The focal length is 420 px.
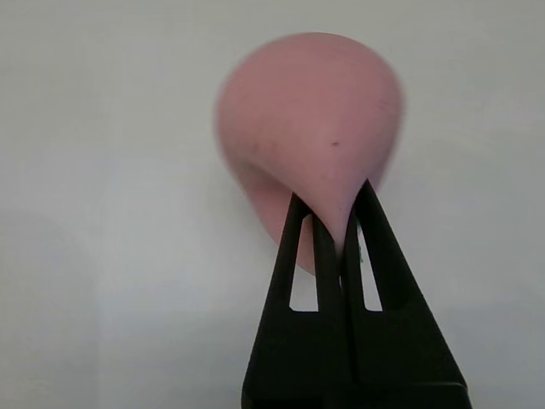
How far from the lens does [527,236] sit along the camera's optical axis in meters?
0.171

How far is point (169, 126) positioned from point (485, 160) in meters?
0.137

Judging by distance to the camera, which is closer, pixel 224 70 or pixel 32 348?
pixel 32 348

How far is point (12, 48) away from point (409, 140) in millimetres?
178

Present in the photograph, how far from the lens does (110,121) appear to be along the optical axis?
0.177m

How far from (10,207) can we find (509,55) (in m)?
0.230

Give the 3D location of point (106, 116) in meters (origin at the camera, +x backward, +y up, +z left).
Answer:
(-0.178, 0.037, 0.070)

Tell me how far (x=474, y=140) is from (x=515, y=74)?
43 mm

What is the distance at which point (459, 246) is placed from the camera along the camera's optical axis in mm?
169

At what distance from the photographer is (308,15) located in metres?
0.196

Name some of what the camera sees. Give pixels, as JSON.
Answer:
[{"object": "peach", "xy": [308, 110]}]

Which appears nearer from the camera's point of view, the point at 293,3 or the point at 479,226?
the point at 479,226

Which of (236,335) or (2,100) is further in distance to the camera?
(2,100)

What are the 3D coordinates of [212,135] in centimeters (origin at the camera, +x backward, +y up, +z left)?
(-17.7, 2.9, 2.5)

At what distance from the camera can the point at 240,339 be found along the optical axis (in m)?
0.156

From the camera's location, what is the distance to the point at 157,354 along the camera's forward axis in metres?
0.154

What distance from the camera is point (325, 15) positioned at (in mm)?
196

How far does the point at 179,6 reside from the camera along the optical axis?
0.194 meters
